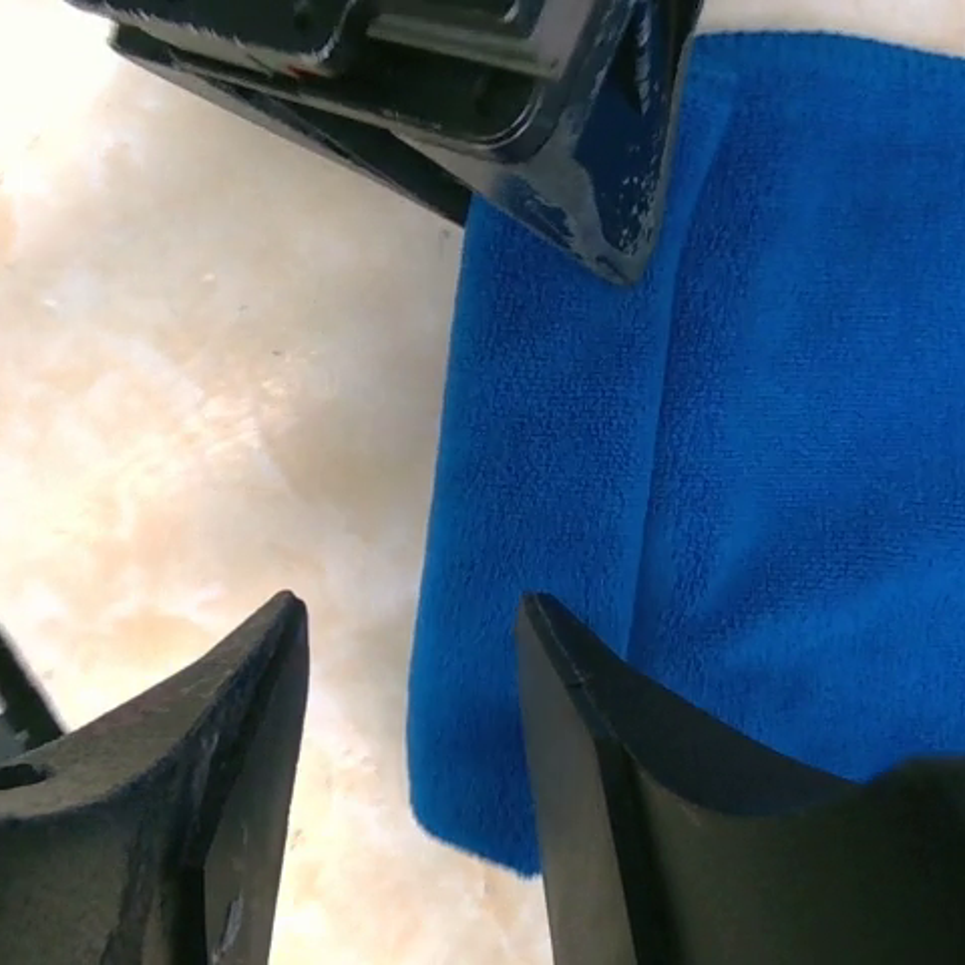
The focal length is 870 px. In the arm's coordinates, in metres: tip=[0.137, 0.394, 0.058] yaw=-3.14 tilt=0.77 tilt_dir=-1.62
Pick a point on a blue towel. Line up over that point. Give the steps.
Blue towel: pixel (879, 463)
Where the gripper would land: (412, 582)
Offset right in the image ≈ 0.095 m
Offset up in the image ≈ 0.024 m
Image right, in the arm's axes = (cos(yaw), sin(yaw)) = (cos(-3.14), sin(-3.14)) = (-1.000, -0.002)
Image up, in the arm's axes = (-sin(yaw), cos(yaw)) = (0.002, -1.000)
Move = offset right × image right + offset up × image up = 0.095 × (-1.000, -0.002) + 0.024 × (0.002, -1.000) = (-0.095, -0.024) m
Goal = tip + move = (0.137, 0.394) + (-0.095, -0.024) = (0.042, 0.370) m
Distance to move = √((-0.095)² + (-0.024)²) = 0.098 m
Lined up to begin with (within 0.02 m)? 0.098 ≥ 0.02, so no
